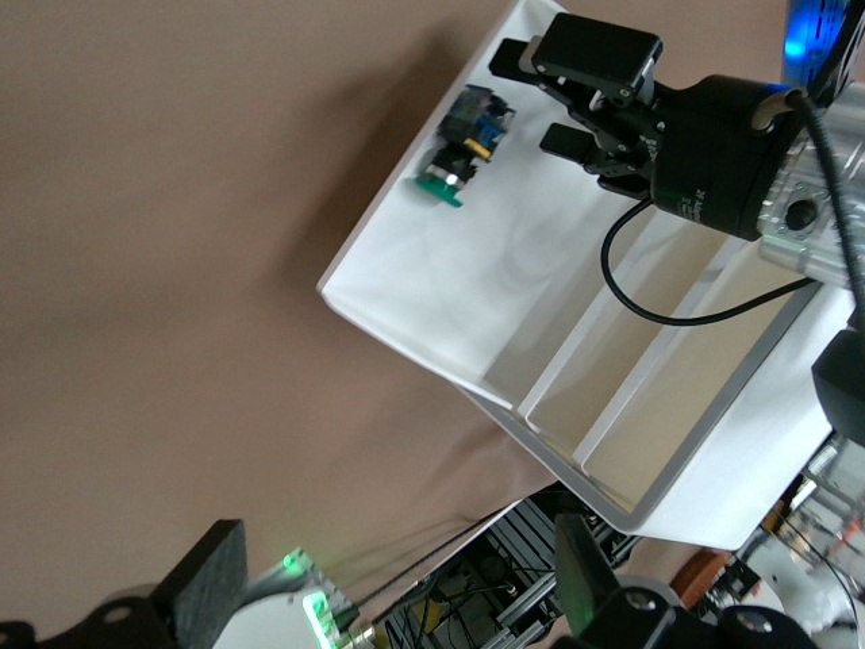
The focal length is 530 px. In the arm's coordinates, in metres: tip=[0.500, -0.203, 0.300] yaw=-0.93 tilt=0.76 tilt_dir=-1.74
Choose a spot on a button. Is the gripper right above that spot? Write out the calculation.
Button: at (458, 135)
Going straight down, the gripper lands at: (185, 216)
Error right in the image ≈ 0.157 m
Error up in the image ≈ 0.055 m
Image right, in the arm's axes = (cos(yaw), sin(yaw)) = (cos(-0.93), sin(-0.93)) = (0.598, -0.802)
Image up, in the arm's axes = (-sin(yaw), cos(yaw)) = (0.802, 0.598)
Move = error right × image right + error up × image up = 0.157 × (0.598, -0.802) + 0.055 × (0.802, 0.598) = (0.138, -0.093) m
Target = tip + move = (0.500, -0.203) + (0.138, -0.093) = (0.638, -0.296) m
Length of the move = √(0.138² + (-0.093)²) = 0.166 m
Lined up (within 0.02 m)? 0.166 ≥ 0.02, so no
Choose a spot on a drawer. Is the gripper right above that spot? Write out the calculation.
Drawer: at (446, 271)
Going straight down, the gripper lands at: (185, 216)
Error right in the image ≈ 0.175 m
Error up in the image ≈ -0.065 m
Image right, in the arm's axes = (cos(yaw), sin(yaw)) = (cos(-0.93), sin(-0.93)) = (0.598, -0.802)
Image up, in the arm's axes = (-sin(yaw), cos(yaw)) = (0.802, 0.598)
Move = error right × image right + error up × image up = 0.175 × (0.598, -0.802) + (-0.065) × (0.802, 0.598) = (0.053, -0.179) m
Target = tip + move = (0.500, -0.203) + (0.053, -0.179) = (0.553, -0.382) m
Length of the move = √(0.053² + (-0.179)²) = 0.187 m
Lined up (within 0.02 m)? 0.187 ≥ 0.02, so no
